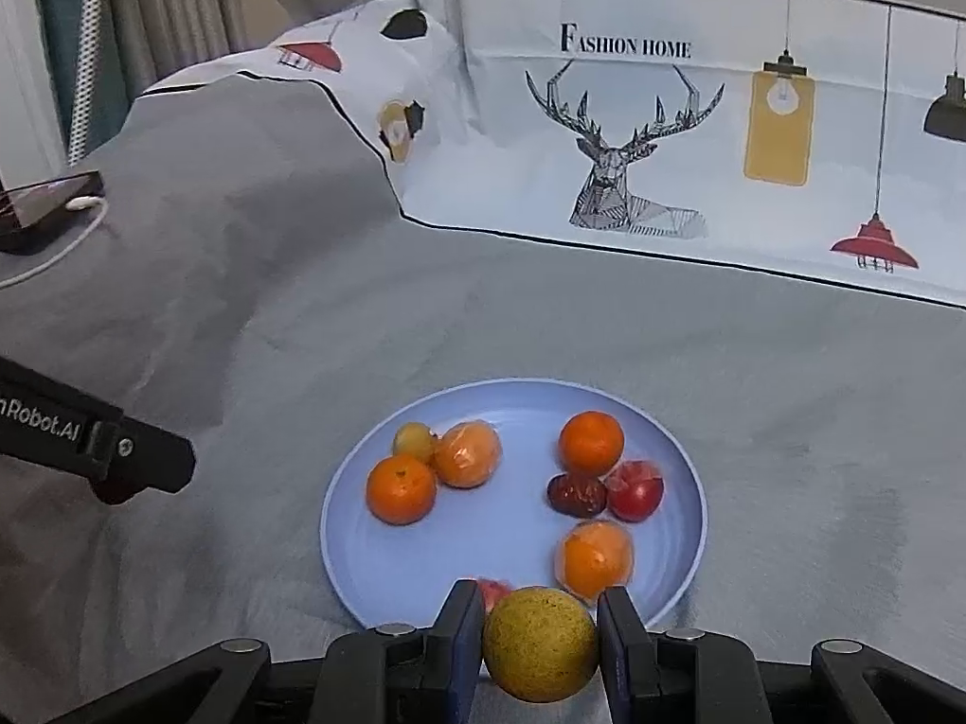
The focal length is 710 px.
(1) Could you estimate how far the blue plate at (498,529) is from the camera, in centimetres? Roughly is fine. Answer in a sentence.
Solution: The distance from the camera to the blue plate at (498,529) is 38 centimetres.
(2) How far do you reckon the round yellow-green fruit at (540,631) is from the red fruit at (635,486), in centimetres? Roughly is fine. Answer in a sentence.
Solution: As the crow flies, the round yellow-green fruit at (540,631) to the red fruit at (635,486) is 25 centimetres.
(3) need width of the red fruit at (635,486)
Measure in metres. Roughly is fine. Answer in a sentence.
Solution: The breadth of the red fruit at (635,486) is about 0.03 metres.
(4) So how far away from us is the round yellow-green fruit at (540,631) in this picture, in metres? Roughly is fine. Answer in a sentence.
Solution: The round yellow-green fruit at (540,631) sits 0.12 metres from the camera.
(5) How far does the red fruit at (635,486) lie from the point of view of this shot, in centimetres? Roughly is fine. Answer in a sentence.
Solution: In camera coordinates, the red fruit at (635,486) has a depth of 37 centimetres.
